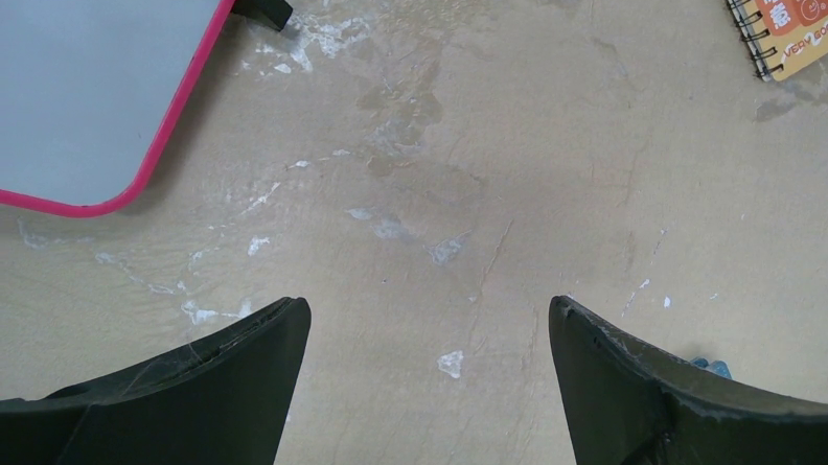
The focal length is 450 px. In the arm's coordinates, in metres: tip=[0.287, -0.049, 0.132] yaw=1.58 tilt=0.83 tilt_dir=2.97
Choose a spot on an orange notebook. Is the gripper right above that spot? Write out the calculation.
Orange notebook: pixel (796, 20)
Going straight down, the gripper lands at: (396, 269)
Gap right in the picture ≈ 0.260 m
Gap up in the picture ≈ 0.163 m
Picture right, in the arm's axes = (cos(yaw), sin(yaw)) = (cos(1.58), sin(1.58)) = (-0.009, 1.000)
Picture up, in the arm's axes = (-sin(yaw), cos(yaw)) = (-1.000, -0.009)
Move = gap right × picture right + gap up × picture up = 0.260 × (-0.009, 1.000) + 0.163 × (-1.000, -0.009) = (-0.165, 0.259) m
New position = tip + move = (0.287, -0.049) + (-0.165, 0.259) = (0.122, 0.210) m
Length of the move = √((-0.165)² + 0.259²) = 0.307 m
Lined up (within 0.02 m)? 0.307 ≥ 0.02, so no
